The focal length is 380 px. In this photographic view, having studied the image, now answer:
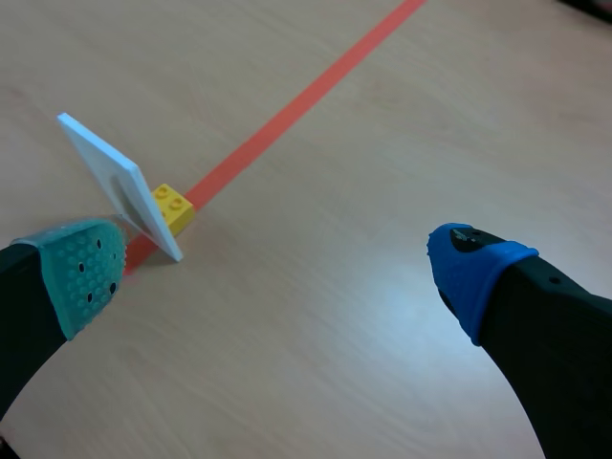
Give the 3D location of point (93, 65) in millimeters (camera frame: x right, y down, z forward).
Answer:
(-225, -167, 379)

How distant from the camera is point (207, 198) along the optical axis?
0.32 meters

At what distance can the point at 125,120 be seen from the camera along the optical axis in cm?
35.1

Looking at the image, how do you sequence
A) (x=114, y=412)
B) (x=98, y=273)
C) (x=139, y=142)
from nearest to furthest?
(x=98, y=273)
(x=114, y=412)
(x=139, y=142)

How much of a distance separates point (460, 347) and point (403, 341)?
0.04 meters

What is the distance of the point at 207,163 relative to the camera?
1.103 ft

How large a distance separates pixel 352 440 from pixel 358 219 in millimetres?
168

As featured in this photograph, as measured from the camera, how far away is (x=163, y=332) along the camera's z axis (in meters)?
0.27

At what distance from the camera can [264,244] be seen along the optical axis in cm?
30.6

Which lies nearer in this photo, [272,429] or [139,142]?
[272,429]

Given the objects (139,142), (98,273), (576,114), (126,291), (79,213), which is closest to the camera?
(98,273)

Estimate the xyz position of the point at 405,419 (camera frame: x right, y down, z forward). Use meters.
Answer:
(0.065, 0.133, 0.257)

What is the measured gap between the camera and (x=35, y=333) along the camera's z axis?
85 millimetres

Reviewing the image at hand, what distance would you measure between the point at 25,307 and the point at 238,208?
240 mm

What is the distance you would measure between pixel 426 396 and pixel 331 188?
0.18 m

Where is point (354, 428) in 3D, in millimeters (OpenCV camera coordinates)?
(29, 137, 252)

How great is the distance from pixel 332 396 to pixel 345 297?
0.07 meters

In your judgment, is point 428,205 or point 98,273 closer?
point 98,273

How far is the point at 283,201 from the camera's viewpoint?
32.6cm

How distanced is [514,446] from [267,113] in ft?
1.12

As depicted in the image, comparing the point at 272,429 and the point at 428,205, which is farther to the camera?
the point at 428,205

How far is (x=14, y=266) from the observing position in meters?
0.08

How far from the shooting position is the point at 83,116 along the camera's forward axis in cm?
34.9
